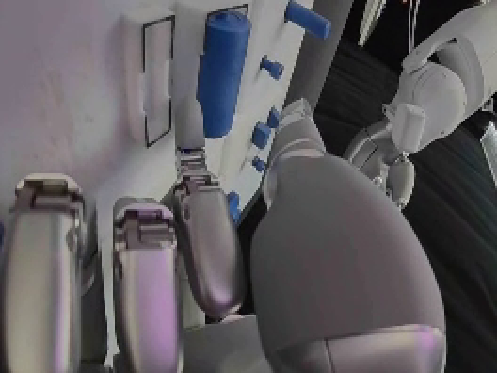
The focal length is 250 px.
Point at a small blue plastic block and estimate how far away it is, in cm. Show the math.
Pixel: (223, 72)
Opposite edges: (200, 68), (241, 74)
Apparent span = √((241 - 200)² + (74 - 68)²) = 41 px
True span ≈ 2.2 cm
Distance from the camera = focal length × true span / apparent span = 250 × 2.2 / 41 = 13.4 cm
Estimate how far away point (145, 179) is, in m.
0.155
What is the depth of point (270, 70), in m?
0.211
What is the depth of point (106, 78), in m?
0.097
